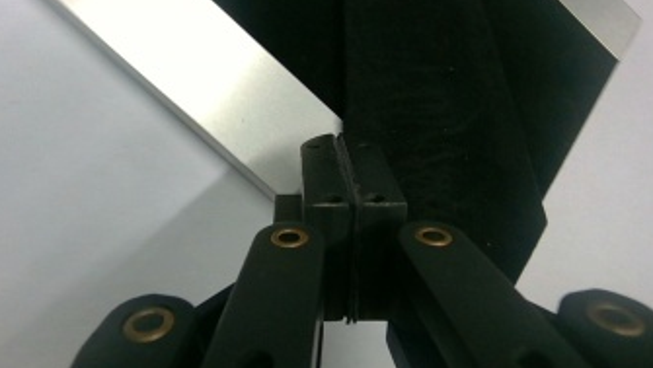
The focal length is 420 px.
Q: depth of the point at (x=158, y=187)
Round it.
A: 10 cm
Q: The point at pixel (x=517, y=74) to the point at (x=648, y=279), how far? Round it.
A: 9 cm
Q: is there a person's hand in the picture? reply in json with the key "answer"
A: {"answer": "no"}
Q: does the point at (x=476, y=294) exceed 4.1 cm in distance from the camera
A: yes
Q: 9 cm — is the point at (x=299, y=349) closer than that to the camera?
A: yes
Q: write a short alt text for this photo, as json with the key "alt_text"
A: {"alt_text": "a robot gripper with its jaws closed, over dark and silvery flat pieces on a pale surface"}
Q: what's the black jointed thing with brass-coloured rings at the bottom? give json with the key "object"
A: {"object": "gripper"}
